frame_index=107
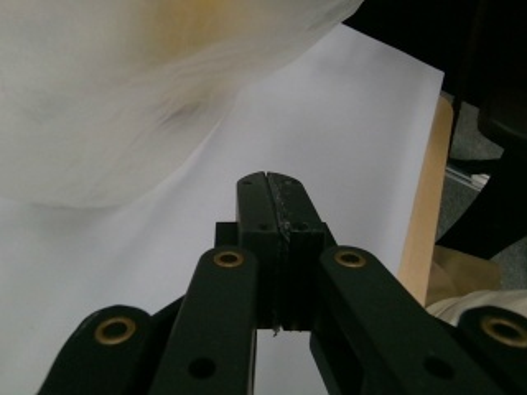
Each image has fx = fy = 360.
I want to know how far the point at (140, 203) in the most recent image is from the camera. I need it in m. 0.256
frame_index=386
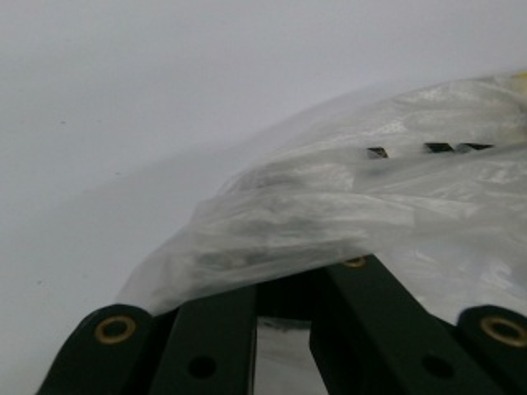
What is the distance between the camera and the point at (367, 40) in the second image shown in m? 0.156
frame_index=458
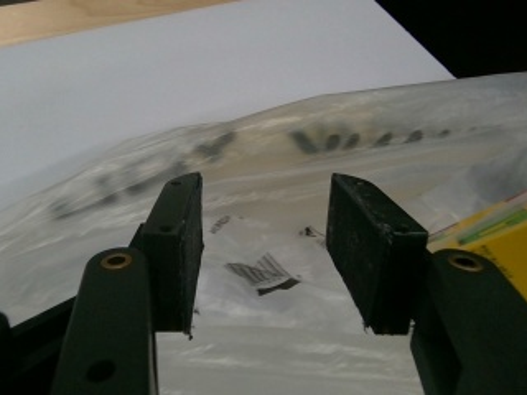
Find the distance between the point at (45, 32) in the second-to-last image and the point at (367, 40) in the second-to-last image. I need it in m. 0.128
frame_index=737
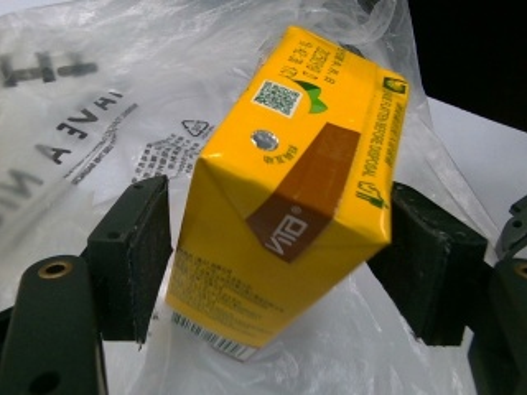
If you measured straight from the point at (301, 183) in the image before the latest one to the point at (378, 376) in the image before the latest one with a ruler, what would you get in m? 0.109
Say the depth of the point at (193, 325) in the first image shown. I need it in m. 0.056
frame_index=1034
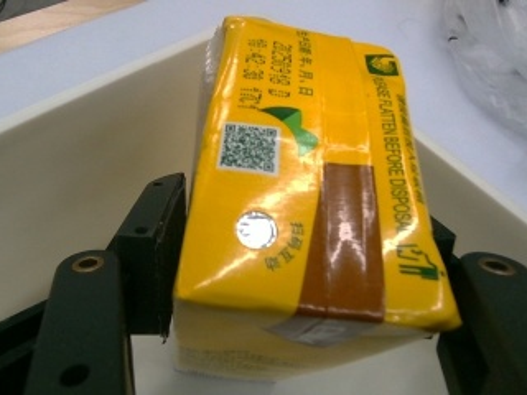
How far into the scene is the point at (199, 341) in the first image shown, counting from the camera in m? 0.053
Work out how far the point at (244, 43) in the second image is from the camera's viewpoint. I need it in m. 0.140
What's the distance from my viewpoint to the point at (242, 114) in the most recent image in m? 0.078
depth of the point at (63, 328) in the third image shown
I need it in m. 0.066
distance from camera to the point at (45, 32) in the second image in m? 0.122
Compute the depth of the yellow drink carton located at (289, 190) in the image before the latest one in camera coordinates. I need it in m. 0.070
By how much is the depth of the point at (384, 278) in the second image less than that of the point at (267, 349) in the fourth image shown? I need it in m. 0.084
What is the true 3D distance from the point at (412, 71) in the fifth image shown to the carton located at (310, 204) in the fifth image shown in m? 0.234
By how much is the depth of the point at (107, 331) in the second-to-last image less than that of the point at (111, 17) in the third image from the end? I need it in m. 0.186
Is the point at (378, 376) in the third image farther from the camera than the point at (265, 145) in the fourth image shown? yes
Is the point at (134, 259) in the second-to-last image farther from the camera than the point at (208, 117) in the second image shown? no
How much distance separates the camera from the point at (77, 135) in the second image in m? 0.111
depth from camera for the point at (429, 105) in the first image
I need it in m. 0.409
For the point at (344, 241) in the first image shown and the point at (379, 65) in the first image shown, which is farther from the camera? point at (379, 65) in the first image shown
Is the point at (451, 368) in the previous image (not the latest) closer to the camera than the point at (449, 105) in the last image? yes
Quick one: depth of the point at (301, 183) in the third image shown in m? 0.218
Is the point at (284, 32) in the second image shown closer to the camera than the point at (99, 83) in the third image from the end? yes
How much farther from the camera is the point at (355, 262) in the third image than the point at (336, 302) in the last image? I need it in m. 0.025
